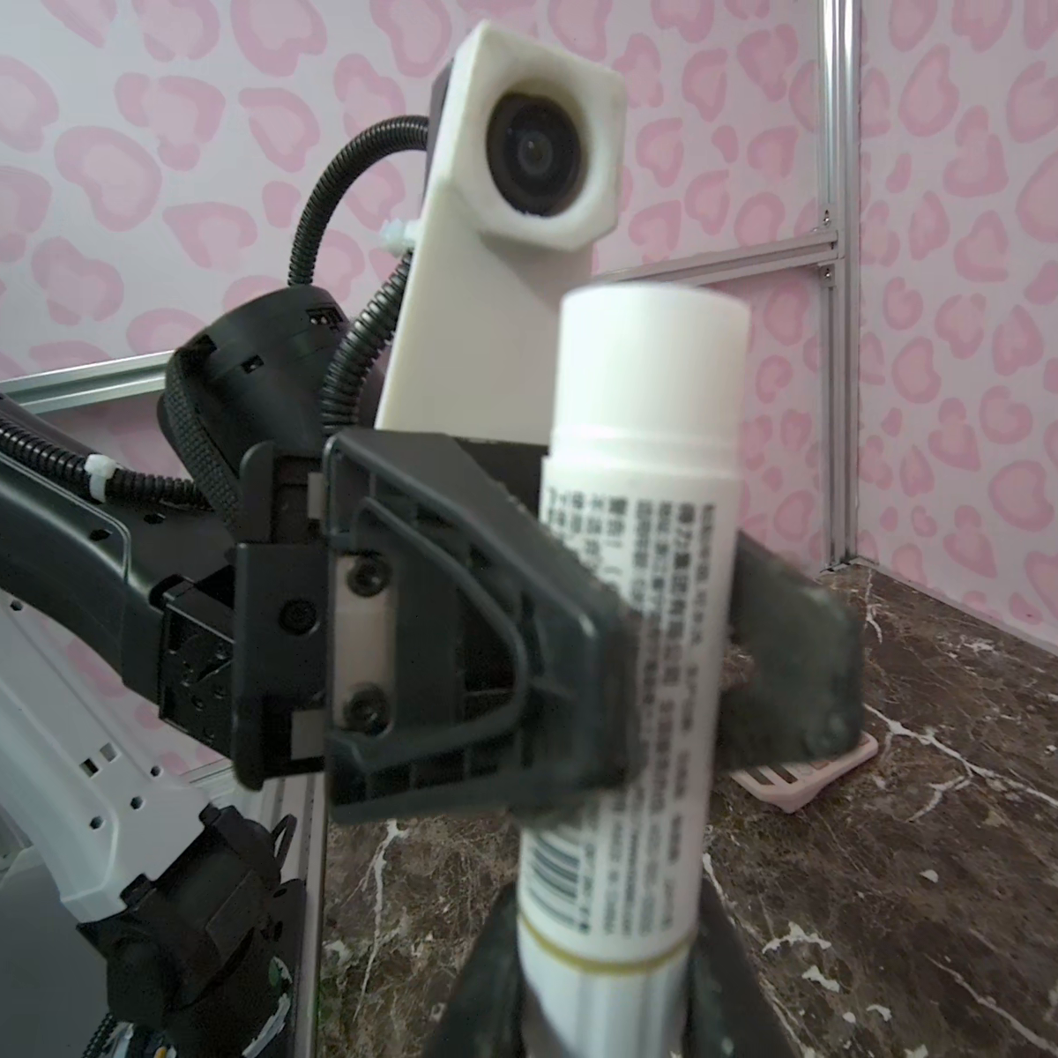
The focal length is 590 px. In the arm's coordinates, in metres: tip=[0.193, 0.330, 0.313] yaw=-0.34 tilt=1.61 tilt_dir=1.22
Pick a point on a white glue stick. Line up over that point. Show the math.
White glue stick: pixel (642, 465)
Spot straight below the gripper: (592, 869)
Gap right in the picture ≈ 0.016 m
Gap up in the picture ≈ -0.002 m
Picture right, in the arm's axes = (cos(yaw), sin(yaw)) = (cos(-0.34), sin(-0.34)) = (0.943, -0.333)
Picture up, in the arm's axes = (-sin(yaw), cos(yaw)) = (0.333, 0.943)
Move = gap right · picture right + gap up · picture up = 0.016 · (0.943, -0.333) + (-0.002) · (0.333, 0.943) = (0.014, -0.007) m
Goal = tip + move = (0.193, 0.330) + (0.014, -0.007) = (0.207, 0.323) m
Length of the move = √(0.014² + (-0.007)²) = 0.016 m
Lined up to begin with (within 0.02 m)? 0.016 < 0.02, so yes
